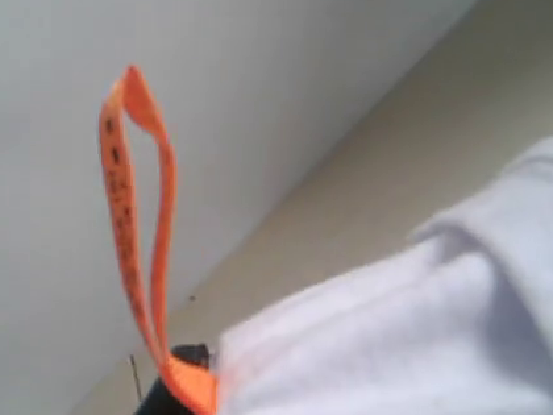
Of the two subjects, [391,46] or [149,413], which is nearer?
[149,413]

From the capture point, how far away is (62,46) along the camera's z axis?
0.58 m

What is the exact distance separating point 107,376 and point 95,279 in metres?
0.17

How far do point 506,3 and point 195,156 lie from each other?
0.35 metres

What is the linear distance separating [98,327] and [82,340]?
0.088ft

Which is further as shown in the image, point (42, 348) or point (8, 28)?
point (42, 348)

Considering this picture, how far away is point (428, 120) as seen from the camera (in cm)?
68.6

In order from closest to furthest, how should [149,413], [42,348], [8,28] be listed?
1. [149,413]
2. [8,28]
3. [42,348]

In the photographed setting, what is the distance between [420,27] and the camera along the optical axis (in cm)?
70.3

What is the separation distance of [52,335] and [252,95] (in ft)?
1.23

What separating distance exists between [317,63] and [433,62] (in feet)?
0.44

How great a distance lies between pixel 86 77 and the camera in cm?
60.9

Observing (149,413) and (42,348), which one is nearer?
(149,413)

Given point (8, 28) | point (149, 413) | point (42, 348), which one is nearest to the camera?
point (149, 413)

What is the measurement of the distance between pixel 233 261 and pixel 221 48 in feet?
0.88

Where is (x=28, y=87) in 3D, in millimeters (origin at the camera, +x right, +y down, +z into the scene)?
(-232, -112, 593)

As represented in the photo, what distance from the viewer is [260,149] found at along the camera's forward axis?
71.6 cm

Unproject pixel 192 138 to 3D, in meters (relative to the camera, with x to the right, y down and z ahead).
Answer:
(-0.089, -0.073, 0.684)

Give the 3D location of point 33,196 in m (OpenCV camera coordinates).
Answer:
(-0.252, -0.011, 0.656)

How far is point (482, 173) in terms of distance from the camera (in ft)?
1.98

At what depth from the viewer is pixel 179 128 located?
672mm

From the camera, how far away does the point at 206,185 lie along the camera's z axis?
0.72m

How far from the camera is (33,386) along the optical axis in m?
0.79
